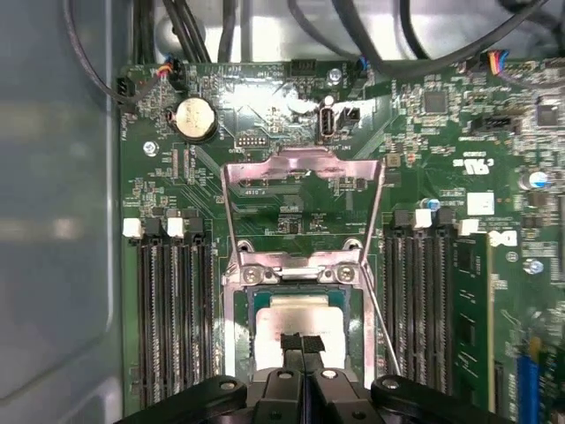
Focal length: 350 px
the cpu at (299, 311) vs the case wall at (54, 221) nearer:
The case wall
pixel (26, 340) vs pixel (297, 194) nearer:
Pixel (26, 340)
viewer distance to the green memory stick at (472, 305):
15.7 centimetres
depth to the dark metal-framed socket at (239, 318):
17.7 centimetres
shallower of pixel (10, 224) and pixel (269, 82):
Pixel (10, 224)
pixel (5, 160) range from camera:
10.9 centimetres
